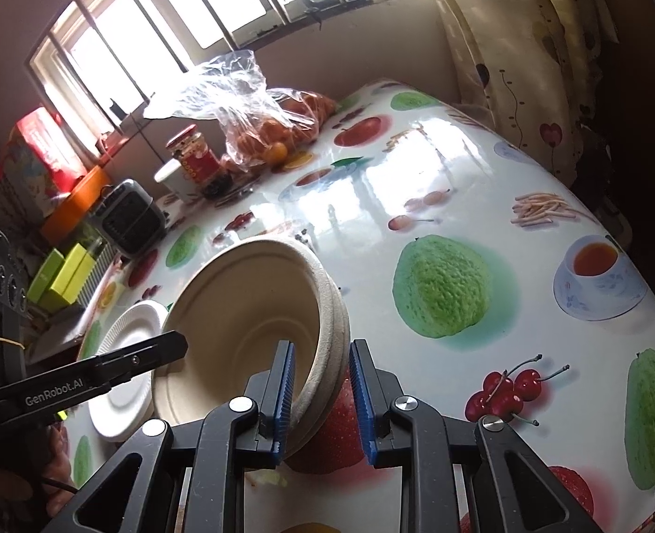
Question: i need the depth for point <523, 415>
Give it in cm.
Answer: Roughly 11.7 cm

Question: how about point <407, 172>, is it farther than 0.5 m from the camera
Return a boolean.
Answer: False

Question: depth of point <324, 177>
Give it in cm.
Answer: Roughly 36.5 cm

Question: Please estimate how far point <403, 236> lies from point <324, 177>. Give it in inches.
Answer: Roughly 6.6 in

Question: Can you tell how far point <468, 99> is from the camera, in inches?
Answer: Roughly 22.5 in

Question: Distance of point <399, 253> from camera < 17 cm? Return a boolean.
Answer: False

